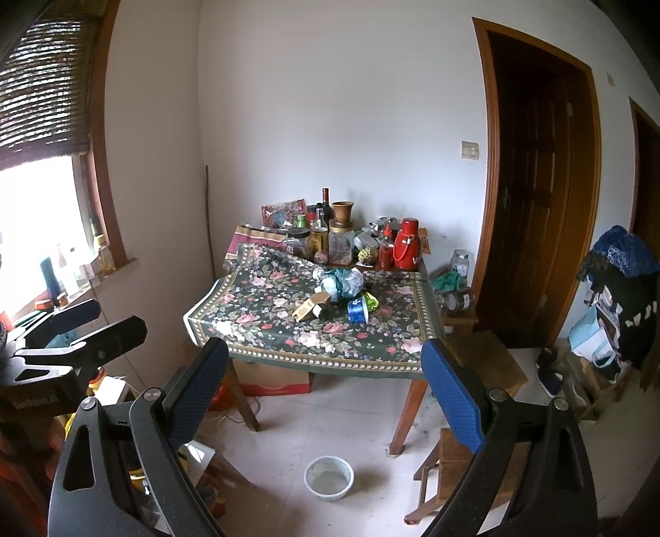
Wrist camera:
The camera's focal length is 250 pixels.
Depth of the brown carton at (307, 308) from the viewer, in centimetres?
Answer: 69.4
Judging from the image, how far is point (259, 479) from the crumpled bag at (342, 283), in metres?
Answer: 0.930
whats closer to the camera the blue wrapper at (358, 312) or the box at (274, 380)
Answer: blue wrapper
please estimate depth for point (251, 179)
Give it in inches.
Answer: 49.9
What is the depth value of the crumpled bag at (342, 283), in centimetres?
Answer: 74.8
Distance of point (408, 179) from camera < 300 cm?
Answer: Yes
